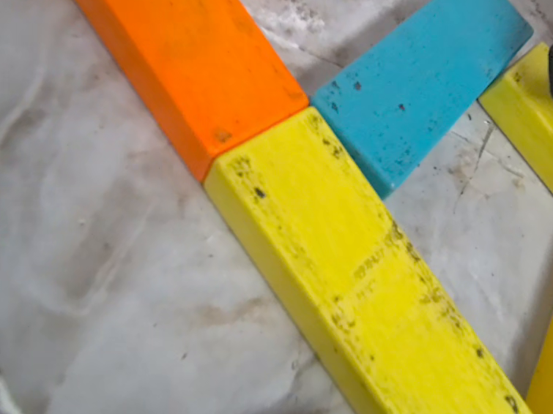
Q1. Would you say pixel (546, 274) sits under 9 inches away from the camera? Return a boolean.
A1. True

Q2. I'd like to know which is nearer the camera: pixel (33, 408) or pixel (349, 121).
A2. Pixel (33, 408).

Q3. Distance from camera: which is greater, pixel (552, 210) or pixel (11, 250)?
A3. That would be pixel (552, 210).

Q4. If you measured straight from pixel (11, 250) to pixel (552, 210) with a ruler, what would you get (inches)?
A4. roughly 5.8 inches

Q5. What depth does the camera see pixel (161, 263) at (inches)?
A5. I'd estimate 4.1 inches.

